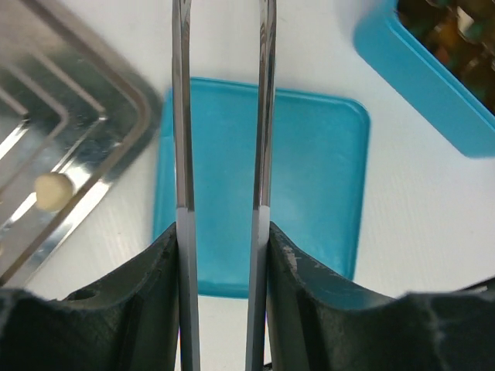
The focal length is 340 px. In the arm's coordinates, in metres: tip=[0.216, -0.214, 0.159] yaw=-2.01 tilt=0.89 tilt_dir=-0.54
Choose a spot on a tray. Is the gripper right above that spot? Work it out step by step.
Tray: at (319, 121)
Going straight down, the gripper lands at: (204, 208)
Error right in the image ≈ 0.106 m
Error up in the image ≈ 0.080 m
Image right, in the arm's axes = (cos(yaw), sin(yaw)) = (cos(-2.01), sin(-2.01)) = (-0.425, -0.905)
Image up, in the arm's axes = (-sin(yaw), cos(yaw)) = (0.905, -0.425)
Move = error right × image right + error up × image up = 0.106 × (-0.425, -0.905) + 0.080 × (0.905, -0.425) = (0.027, -0.130) m
New position = tip + move = (0.216, -0.214) + (0.027, -0.130) = (0.243, -0.344) m
Length of the move = √(0.027² + (-0.130)²) = 0.133 m
Lined up (within 0.02 m)? 0.133 ≥ 0.02, so no
